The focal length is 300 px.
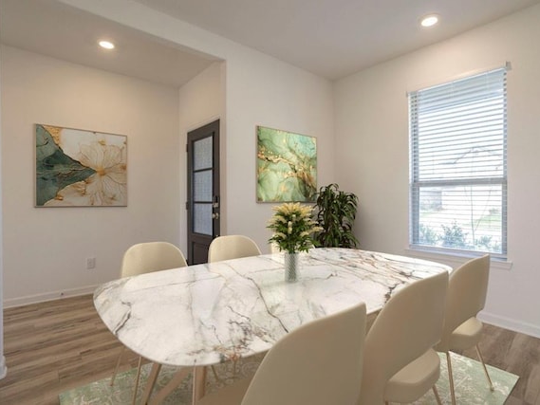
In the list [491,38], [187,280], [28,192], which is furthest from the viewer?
[28,192]

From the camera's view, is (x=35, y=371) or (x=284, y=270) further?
(x=35, y=371)

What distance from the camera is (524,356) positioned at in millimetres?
2141

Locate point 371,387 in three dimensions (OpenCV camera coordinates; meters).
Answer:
(0.34, 0.63, 1.01)

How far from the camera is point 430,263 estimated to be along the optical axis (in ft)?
6.28

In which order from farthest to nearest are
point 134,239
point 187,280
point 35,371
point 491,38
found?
1. point 134,239
2. point 491,38
3. point 35,371
4. point 187,280

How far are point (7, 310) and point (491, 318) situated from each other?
4718 millimetres

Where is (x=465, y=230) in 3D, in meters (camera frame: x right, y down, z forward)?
(1.91, 0.27, 2.90)

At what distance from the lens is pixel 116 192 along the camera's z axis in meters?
3.85

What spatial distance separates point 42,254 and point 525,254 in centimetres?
478

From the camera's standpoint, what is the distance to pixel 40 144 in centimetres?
340

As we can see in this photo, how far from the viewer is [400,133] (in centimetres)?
335

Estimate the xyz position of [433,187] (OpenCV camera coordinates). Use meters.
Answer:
(1.72, -0.16, 3.14)

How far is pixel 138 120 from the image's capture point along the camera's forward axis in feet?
13.3

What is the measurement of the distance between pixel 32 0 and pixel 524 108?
411 cm

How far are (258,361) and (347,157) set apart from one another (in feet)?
8.96

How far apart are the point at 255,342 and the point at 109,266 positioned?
3550mm

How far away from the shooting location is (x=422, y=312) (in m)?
1.04

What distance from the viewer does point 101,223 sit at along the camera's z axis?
12.3 ft

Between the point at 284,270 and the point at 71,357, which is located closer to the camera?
the point at 284,270

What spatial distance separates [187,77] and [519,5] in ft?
11.6

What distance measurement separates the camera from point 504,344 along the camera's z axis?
7.62 ft
